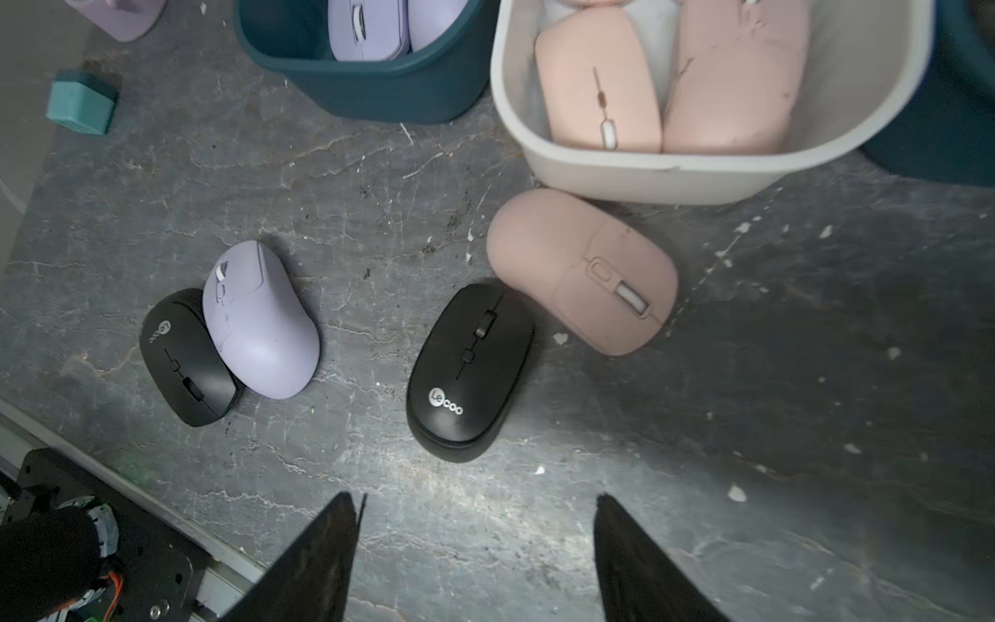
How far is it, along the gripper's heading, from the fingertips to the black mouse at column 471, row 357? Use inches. Along the gripper's pointing direction, the black mouse at column 471, row 357 lies ahead of the fingertips by 3.8 inches.
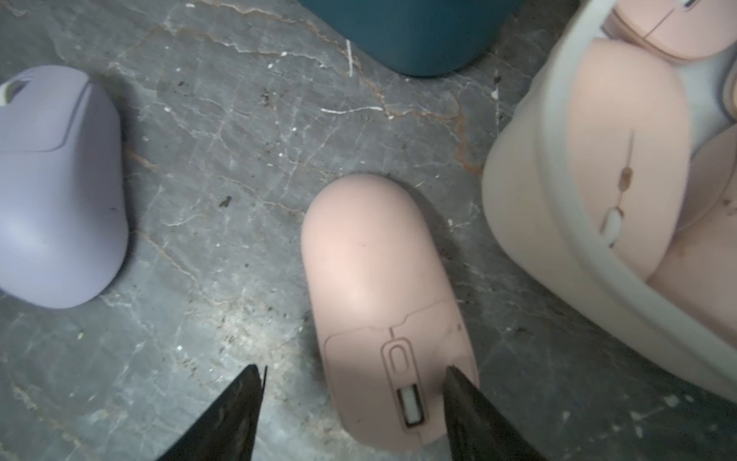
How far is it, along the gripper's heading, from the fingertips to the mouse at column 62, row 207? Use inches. Along the gripper's pointing direction, the mouse at column 62, row 207 lies ahead of the fingertips by 1.6 inches.
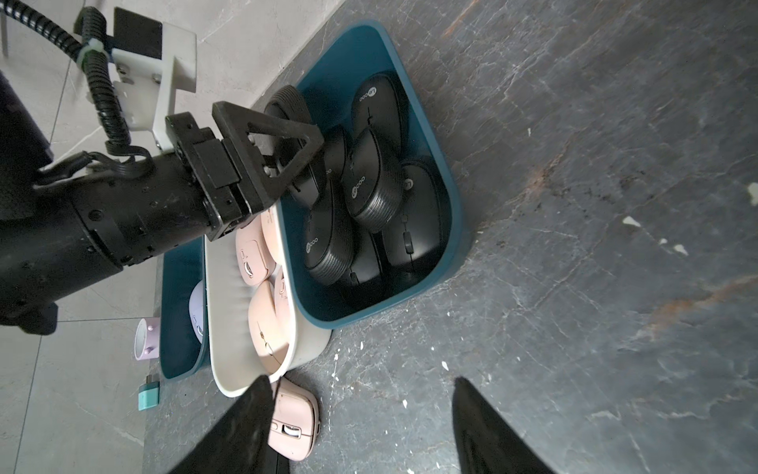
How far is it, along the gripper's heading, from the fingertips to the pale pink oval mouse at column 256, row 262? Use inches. Along the gripper's pointing direction, the pale pink oval mouse at column 256, row 262 lies ahead of the fingertips by 9.4 inches.
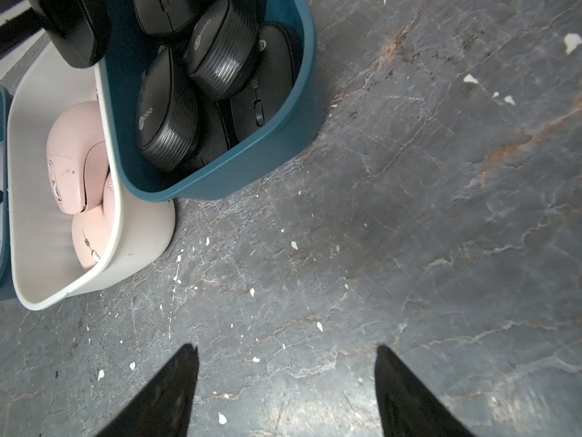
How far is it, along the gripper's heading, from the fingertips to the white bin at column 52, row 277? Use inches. Along the gripper's pointing direction, the white bin at column 52, row 277 lies ahead of the fingertips by 5.3 inches.
